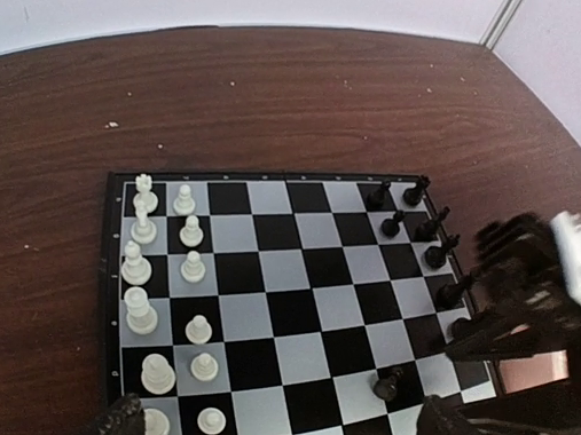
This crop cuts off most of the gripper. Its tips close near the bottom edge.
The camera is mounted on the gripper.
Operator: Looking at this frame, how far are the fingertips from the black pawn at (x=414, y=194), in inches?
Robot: Approximately 10.8 inches.
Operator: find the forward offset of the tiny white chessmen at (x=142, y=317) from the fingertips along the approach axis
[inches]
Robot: Approximately 4.1 inches.
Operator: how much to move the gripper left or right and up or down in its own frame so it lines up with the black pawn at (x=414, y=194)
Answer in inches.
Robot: 4.6 inches to the right and 1.1 inches down.
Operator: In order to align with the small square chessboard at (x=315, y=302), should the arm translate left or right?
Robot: Right.
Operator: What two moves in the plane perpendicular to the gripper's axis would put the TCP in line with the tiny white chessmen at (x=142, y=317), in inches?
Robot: 3.2 inches to the left and 2.0 inches down.
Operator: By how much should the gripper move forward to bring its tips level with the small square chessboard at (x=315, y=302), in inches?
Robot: Approximately 5.8 inches.
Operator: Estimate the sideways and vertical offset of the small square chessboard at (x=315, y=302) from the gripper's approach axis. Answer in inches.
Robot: 0.9 inches to the right and 2.8 inches down.
